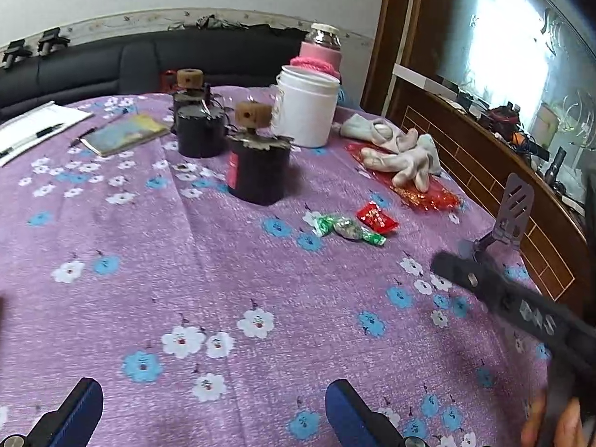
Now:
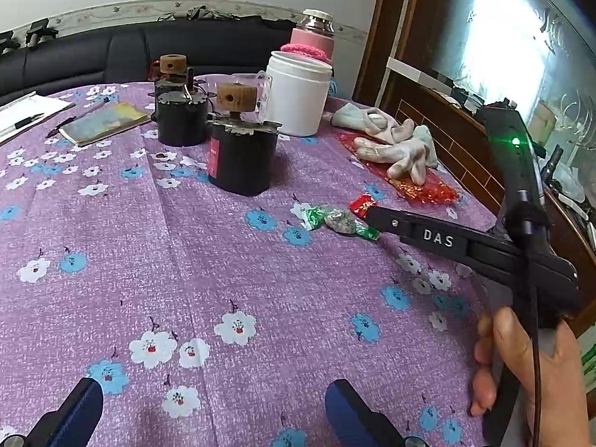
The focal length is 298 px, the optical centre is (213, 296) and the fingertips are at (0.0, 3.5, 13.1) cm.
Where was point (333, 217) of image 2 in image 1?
[341, 224]
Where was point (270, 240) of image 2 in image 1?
[285, 246]
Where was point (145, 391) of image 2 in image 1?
[177, 378]
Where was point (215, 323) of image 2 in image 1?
[237, 319]
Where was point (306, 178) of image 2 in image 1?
[317, 188]
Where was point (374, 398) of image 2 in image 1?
[379, 386]
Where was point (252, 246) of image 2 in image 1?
[270, 251]
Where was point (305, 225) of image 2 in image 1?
[316, 232]
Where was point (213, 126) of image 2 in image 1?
[232, 141]
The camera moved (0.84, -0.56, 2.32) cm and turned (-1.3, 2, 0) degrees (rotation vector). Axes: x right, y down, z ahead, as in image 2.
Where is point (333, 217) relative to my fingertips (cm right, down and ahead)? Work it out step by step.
In image 1: (341, 224)
Lens distortion: too large to triangulate
Estimated depth ~ 22.8 cm
Right of the camera ~ 9.9 cm
Down from the camera ~ -6.6 cm
Offset = (right, down, depth) - fingertips = (9.9, -6.6, 22.8) - (0.0, 3.5, 13.1) = (9.9, -10.1, 9.7) cm
Between the fingers? no
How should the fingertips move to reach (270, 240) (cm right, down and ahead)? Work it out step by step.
In image 1: (285, 246)
Lens distortion: small
Corrected for the turn = (285, 246) rotated by (1.3, -2, 0) degrees = (274, 239)
Parallax in x = 274 - 270 = 4 px, too small to triangulate
Estimated depth ~ 22.2 cm
Right of the camera = (x - centre x) * depth / focal length = (270 - 213) * 22.2 / 298 = 4.2 cm
Down from the camera = (y - centre y) * depth / focal length = (240 - 296) * 22.2 / 298 = -4.2 cm
Offset = (right, down, depth) - fingertips = (4.2, -4.2, 22.2) - (0.0, 3.5, 13.1) = (4.2, -7.7, 9.1) cm
Between the fingers? no
